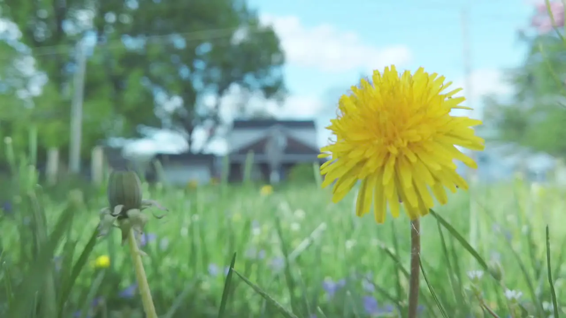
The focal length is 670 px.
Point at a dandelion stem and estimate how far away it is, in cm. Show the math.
Position in the image: (141, 276)
Endpoints: (130, 229), (151, 317)
Size in pixels = √((151 − 130)² + (317 − 229)²) = 90 px
True size ≈ 2.5 cm
Distance from the camera = focal length × true size / size in pixels = 670 × 2.5 / 90 = 18.6 cm
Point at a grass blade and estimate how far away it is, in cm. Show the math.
Position in the image: (76, 271)
Endpoints: (59, 316), (97, 229)
Size in pixels = √((97 − 59)² + (316 − 229)²) = 95 px
True size ≈ 2.6 cm
Distance from the camera = focal length × true size / size in pixels = 670 × 2.6 / 95 = 18.3 cm
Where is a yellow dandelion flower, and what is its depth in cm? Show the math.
Position in the image: (398, 144)
Endpoints: (334, 201), (460, 89)
Size in pixels = √((460 − 334)² + (201 − 89)²) = 169 px
True size ≈ 4.6 cm
Distance from the camera = focal length × true size / size in pixels = 670 × 4.6 / 169 = 18.2 cm
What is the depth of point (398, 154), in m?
0.183
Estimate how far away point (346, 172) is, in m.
0.183
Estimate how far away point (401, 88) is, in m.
0.184
